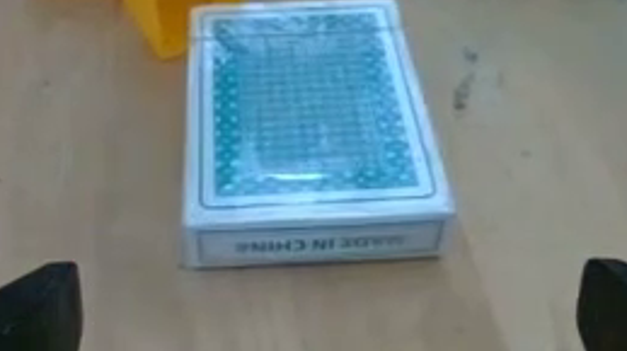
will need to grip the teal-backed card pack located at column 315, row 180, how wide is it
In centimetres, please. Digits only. 6.4
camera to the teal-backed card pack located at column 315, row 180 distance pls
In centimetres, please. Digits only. 19.9
